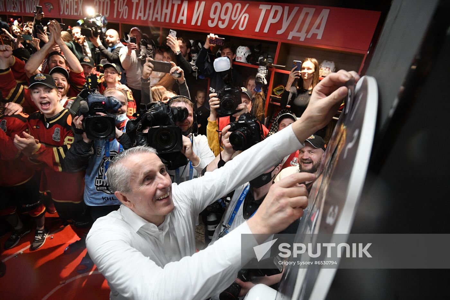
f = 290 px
Question: Looking at the picture, what's the actual width of the video camera seen at (93, 107), in feet? Digits only.
Answer: 0.9

Question: How far off is the blue lanyard seen at (236, 211) from whoever took this picture, in feet? Digits only.
Answer: 4.7

Question: How far is the woman holding phone seen at (300, 86) from where the picture was taken, in feet? Digits only.
Answer: 8.8

Question: closest to cam between the black baseball cap seen at (42, 80) and the video camera seen at (93, 107)?
Answer: video camera

